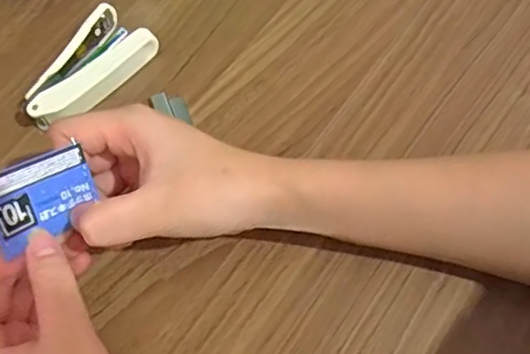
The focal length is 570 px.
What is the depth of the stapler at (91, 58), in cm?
37.0
